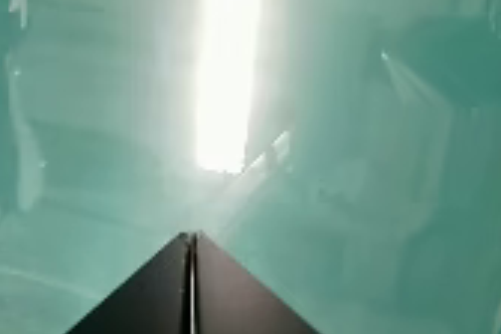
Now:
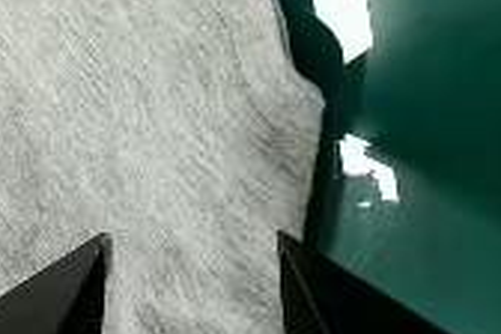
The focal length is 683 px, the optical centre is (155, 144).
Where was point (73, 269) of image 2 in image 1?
on the gripper
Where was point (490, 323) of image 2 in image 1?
out of view
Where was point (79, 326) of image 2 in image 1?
on the gripper
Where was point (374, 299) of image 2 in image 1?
on the gripper
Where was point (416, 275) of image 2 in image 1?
out of view
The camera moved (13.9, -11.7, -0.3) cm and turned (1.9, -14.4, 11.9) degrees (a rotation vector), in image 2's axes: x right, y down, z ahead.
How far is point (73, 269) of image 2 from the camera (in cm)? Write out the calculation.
In image 1: it moves with the camera, so can't triangulate
Depth ≈ 14.2 cm
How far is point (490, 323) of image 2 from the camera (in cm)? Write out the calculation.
In image 1: out of view, so can't triangulate
Depth ≈ 17.6 cm
